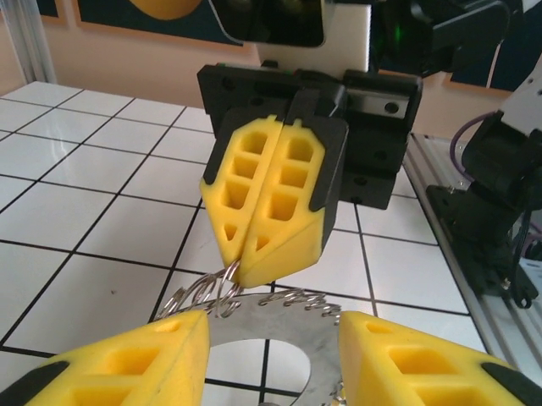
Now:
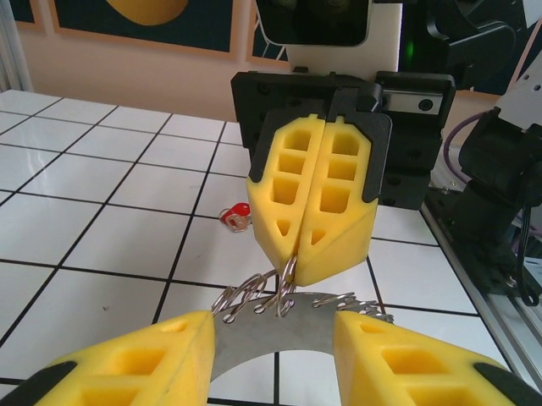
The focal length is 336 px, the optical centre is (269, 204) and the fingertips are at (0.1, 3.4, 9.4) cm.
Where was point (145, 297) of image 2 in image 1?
[149, 283]
